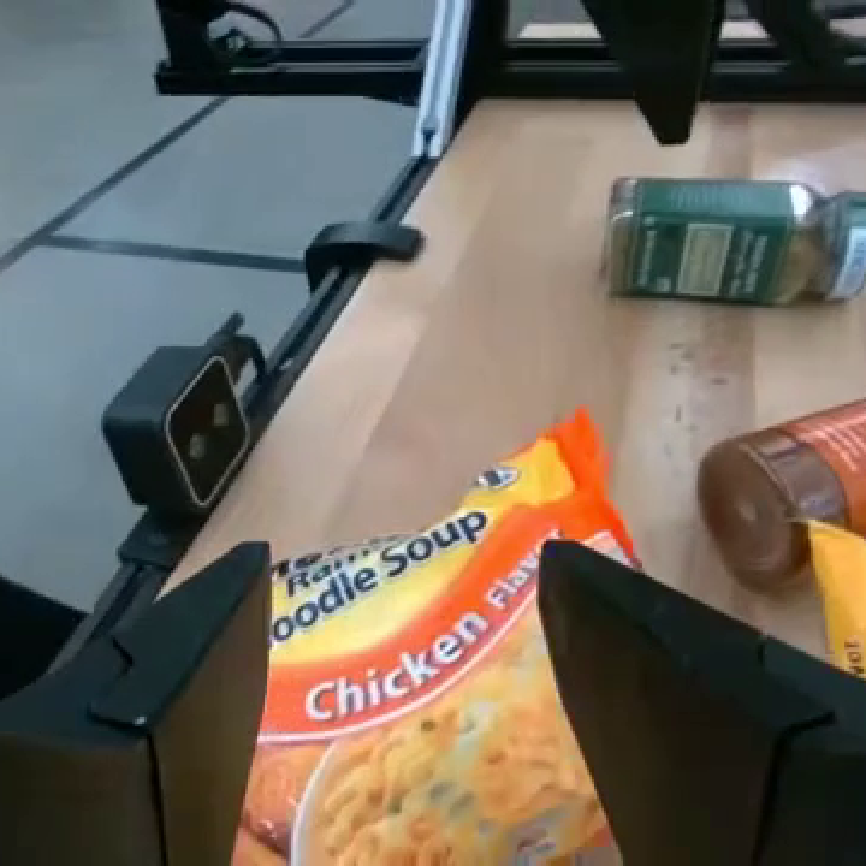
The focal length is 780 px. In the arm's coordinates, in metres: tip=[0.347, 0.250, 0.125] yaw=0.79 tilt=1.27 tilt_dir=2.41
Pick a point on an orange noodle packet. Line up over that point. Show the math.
Orange noodle packet: pixel (434, 698)
Going straight down, the gripper lands at: (437, 832)
Error right in the image ~ 0.003 m
Error up in the image ~ 0.023 m
Image right, in the arm's axes = (cos(yaw), sin(yaw)) = (cos(0.79), sin(0.79)) = (0.704, 0.710)
Image up, in the arm's axes = (-sin(yaw), cos(yaw)) = (-0.710, 0.704)
Move = error right * image right + error up * image up = 0.003 * (0.704, 0.710) + 0.023 * (-0.710, 0.704) = (-0.014, 0.018) m
New position = tip + move = (0.347, 0.250) + (-0.014, 0.018) = (0.333, 0.268) m
Length of the move = sqrt((-0.014)**2 + 0.018**2) = 0.023 m
Lined up before the move (within 0.02 m)? 0.023 >= 0.02, so no
